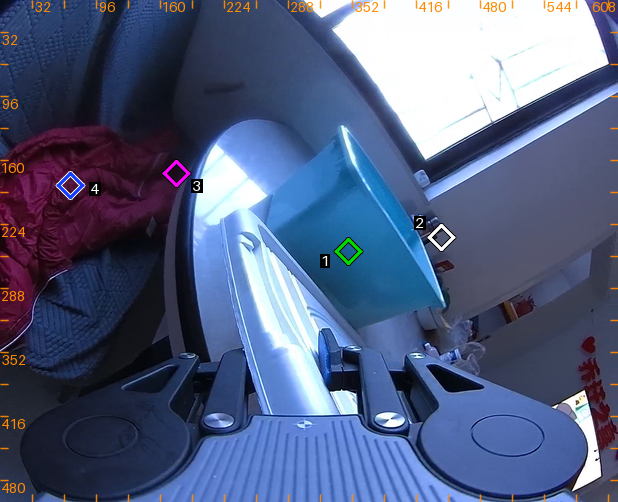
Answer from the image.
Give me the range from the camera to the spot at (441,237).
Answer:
114.4 centimetres
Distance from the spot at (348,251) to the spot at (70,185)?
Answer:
53.2 centimetres
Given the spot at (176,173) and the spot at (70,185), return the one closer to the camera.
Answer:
The spot at (70,185)
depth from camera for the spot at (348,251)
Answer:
41.6 centimetres
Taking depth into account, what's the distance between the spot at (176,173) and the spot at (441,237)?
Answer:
104.0 centimetres
